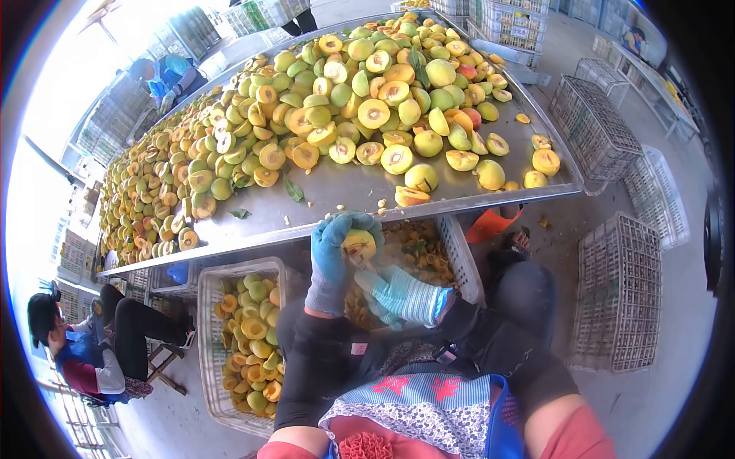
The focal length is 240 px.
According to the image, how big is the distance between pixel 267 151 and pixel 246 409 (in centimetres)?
80.9

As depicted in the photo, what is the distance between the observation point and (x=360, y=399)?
0.255m

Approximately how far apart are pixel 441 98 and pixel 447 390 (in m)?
0.523

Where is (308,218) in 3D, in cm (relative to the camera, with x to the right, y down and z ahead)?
(-11.4, -3.9, 46.1)

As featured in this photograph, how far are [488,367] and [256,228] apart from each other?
1.701 feet

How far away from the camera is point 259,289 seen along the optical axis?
2.070 ft

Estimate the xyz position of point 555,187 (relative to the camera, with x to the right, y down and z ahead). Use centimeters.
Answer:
(34.7, -9.1, 31.7)

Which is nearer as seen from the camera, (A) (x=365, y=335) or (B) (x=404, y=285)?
(B) (x=404, y=285)

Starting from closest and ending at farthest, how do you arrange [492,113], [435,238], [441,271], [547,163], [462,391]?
[462,391] < [547,163] < [492,113] < [441,271] < [435,238]

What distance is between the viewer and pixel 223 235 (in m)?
0.512

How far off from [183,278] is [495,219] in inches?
41.55

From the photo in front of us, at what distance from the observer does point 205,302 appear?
2.072 feet

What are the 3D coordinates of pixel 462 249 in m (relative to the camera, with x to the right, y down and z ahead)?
(0.225, 0.027, 0.514)

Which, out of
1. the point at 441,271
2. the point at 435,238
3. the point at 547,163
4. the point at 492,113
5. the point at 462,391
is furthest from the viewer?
the point at 435,238

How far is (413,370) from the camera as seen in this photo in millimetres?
355

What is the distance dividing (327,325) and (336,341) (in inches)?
1.17

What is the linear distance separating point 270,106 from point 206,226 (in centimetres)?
36.4

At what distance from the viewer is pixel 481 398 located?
0.638 feet

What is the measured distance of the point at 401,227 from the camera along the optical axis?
2.586ft

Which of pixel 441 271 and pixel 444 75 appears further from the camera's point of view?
pixel 441 271

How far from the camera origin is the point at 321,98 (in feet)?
1.447

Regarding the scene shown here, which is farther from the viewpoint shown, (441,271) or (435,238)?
(435,238)

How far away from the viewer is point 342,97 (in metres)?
0.448
